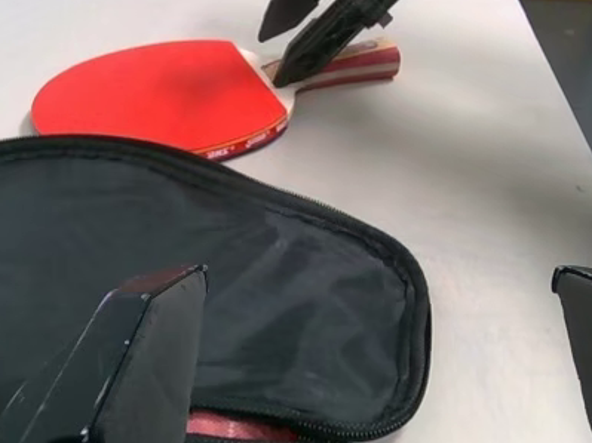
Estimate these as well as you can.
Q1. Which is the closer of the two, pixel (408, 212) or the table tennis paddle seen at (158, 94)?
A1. pixel (408, 212)

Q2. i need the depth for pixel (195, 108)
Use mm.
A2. 383 mm

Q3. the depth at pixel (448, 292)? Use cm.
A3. 26.8 cm

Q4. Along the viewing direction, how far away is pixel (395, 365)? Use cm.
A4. 22.3 cm

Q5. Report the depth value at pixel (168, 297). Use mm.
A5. 83 mm

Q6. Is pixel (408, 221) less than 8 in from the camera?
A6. no

